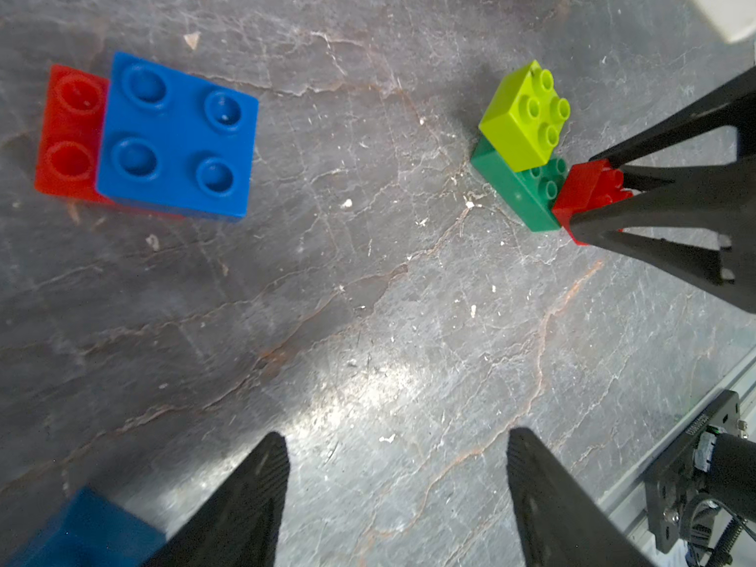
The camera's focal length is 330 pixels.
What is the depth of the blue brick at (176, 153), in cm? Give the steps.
Actual size ≈ 3.3 cm
Edge pixels: (169, 211), (187, 74)
Size in pixels = √((187 − 169)² + (211 − 74)²) = 138 px
Depth = focal length × actual size ÷ size in pixels = 330 × 3.3 ÷ 138 = 7.9 cm
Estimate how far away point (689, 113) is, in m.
0.141
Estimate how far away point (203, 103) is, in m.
0.085
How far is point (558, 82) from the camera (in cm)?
22.2
